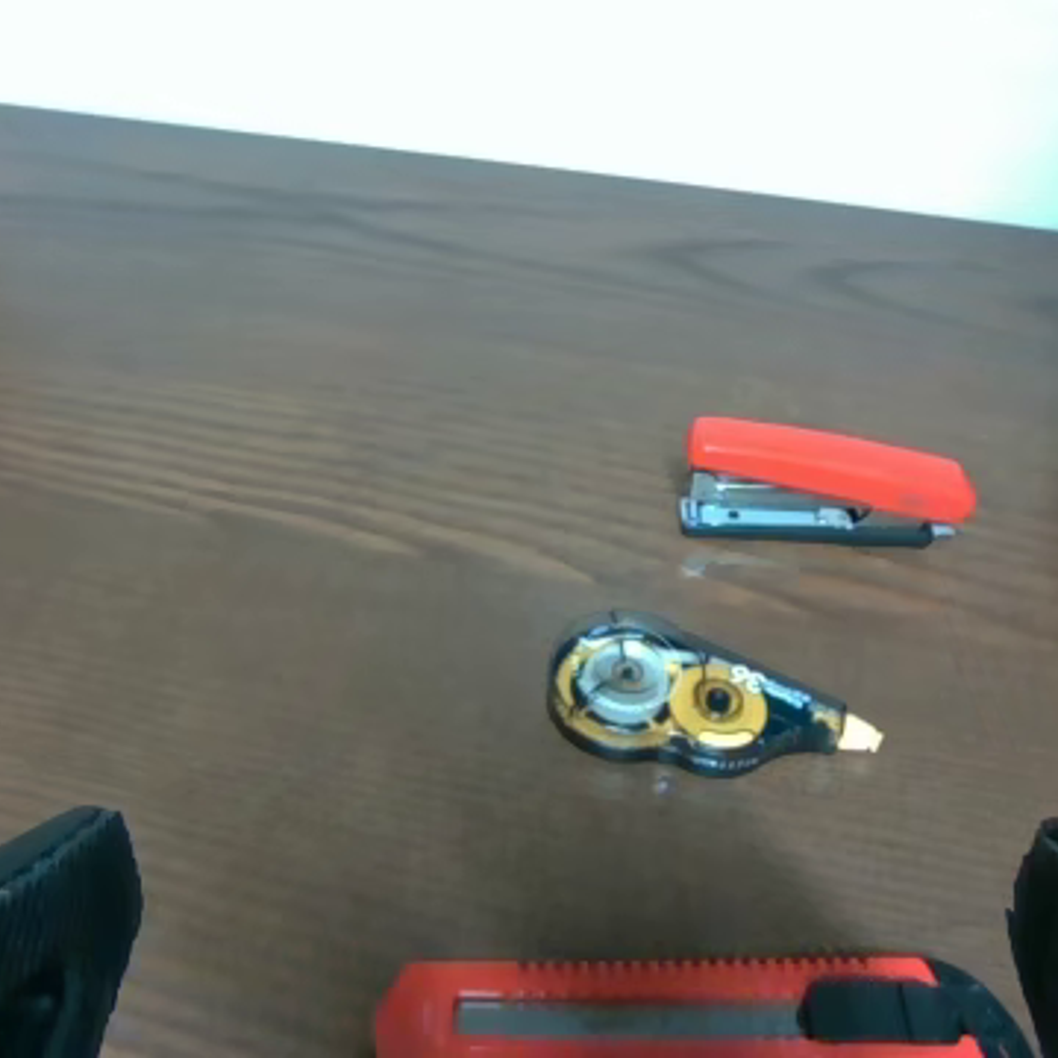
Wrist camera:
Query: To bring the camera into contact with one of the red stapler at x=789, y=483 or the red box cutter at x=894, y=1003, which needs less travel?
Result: The red box cutter.
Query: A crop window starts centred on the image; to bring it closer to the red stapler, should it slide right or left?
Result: Right.
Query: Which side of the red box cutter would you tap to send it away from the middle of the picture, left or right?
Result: Left.
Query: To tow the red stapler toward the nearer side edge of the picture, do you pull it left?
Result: No.
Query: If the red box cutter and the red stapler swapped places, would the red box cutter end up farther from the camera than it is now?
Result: Yes.
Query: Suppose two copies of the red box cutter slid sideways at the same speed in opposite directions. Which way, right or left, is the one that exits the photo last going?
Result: Left.
